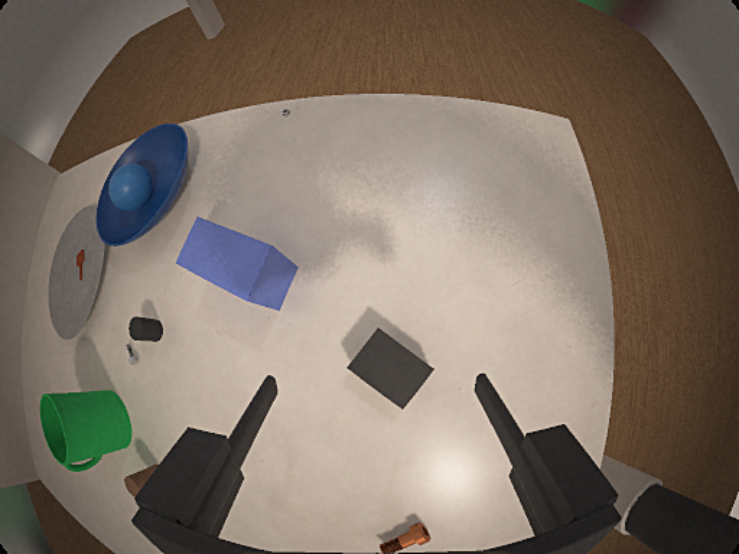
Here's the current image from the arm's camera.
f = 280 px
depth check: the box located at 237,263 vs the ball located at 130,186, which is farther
The ball.
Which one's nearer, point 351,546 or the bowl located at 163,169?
Point 351,546.
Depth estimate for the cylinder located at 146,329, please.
24.1 cm.
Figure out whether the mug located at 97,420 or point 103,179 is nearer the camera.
The mug located at 97,420.
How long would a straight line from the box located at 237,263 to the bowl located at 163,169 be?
27.0 cm.
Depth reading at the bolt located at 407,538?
18.9 cm.
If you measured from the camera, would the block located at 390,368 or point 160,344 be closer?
The block located at 390,368.
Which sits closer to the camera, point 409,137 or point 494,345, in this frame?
Point 494,345.
